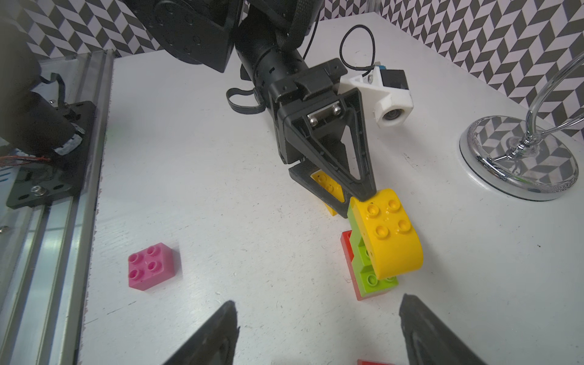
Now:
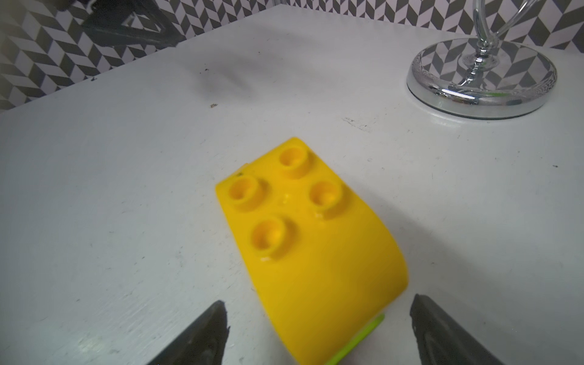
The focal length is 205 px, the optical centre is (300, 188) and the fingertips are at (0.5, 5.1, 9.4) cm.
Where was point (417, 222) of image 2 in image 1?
[430, 246]
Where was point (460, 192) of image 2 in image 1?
[465, 238]
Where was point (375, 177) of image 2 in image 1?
[412, 207]
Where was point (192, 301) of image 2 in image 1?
[287, 239]
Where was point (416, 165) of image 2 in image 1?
[443, 209]
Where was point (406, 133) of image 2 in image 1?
[444, 182]
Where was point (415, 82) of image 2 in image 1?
[466, 143]
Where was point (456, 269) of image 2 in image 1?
[444, 281]
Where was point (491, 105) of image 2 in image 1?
[515, 186]
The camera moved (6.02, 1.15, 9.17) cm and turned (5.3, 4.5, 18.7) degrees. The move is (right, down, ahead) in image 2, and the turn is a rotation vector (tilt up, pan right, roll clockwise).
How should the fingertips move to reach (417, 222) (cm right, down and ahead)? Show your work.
Match in image 1: (430, 246)
Lens distortion: small
With the camera's turn undone = (430, 246) rotated by (-5.3, -4.5, -18.7) degrees = (425, 222)
Shift in x = 425 − 417 = 8 px, too small to triangulate
Depth by eye ≈ 14.9 cm
Right of the camera ≈ 8.4 cm
Down from the camera ≈ 2.3 cm
From the fingertips = (right, down, depth) − fingertips = (8.4, 2.3, 14.9) − (0.5, 5.1, 9.4) = (7.9, -2.8, 5.5) cm
Between the fingers? no
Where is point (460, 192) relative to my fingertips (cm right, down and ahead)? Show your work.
Match in image 1: (465, 238)
Lens distortion: small, but non-square pixels can throw off triangulation
Depth by eye ≈ 16.0 cm
Right of the camera = (x − centre x) × depth / focal length = (460 − 300) × 16.0 / 205 = 12.5 cm
Down from the camera = (y − centre y) × depth / focal length = (192 − 188) × 16.0 / 205 = 0.3 cm
From the fingertips = (right, down, depth) − fingertips = (12.5, 0.3, 16.0) − (0.5, 5.1, 9.4) = (12.0, -4.8, 6.6) cm
Between the fingers? no
